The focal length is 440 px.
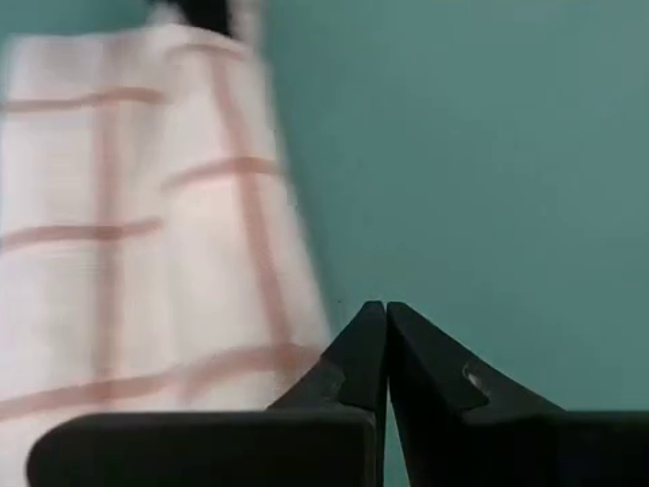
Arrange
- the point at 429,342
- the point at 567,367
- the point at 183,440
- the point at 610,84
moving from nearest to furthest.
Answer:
the point at 183,440 → the point at 429,342 → the point at 567,367 → the point at 610,84

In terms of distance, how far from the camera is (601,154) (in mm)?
219

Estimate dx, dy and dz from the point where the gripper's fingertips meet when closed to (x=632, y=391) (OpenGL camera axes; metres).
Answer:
(0.107, -0.039, -0.058)

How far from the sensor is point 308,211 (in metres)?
0.207

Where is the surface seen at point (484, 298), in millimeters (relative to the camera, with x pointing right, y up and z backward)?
(69, -24, -186)

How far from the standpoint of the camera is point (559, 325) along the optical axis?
18.0 cm

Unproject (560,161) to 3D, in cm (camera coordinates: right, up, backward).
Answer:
(12.1, 4.2, -21.8)

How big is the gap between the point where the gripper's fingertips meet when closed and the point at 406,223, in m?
0.103

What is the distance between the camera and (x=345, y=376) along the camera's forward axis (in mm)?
68

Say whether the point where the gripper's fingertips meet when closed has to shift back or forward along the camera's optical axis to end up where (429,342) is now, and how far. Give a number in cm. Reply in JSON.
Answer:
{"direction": "back", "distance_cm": 2.9}

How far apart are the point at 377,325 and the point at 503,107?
0.194m

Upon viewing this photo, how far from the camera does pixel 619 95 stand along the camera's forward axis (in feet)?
0.781

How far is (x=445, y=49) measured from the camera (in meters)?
0.257

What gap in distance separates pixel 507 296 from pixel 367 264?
63 mm

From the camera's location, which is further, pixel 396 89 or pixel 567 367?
pixel 396 89

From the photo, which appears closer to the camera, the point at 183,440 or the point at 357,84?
the point at 183,440

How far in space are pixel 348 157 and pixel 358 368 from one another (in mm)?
164

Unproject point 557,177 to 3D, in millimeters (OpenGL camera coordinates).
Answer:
(117, 33, -213)

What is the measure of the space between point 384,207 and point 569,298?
9.1 cm

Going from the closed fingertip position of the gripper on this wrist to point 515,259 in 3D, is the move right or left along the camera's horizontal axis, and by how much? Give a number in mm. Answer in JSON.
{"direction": "right", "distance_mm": 71}

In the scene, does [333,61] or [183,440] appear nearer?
[183,440]

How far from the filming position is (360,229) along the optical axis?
8.00 inches

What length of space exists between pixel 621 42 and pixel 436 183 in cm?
16.2

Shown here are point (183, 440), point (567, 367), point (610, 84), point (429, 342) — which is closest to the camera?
point (183, 440)

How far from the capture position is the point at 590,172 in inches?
8.44

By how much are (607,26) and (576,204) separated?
0.464ft

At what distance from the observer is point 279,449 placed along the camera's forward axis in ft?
0.117
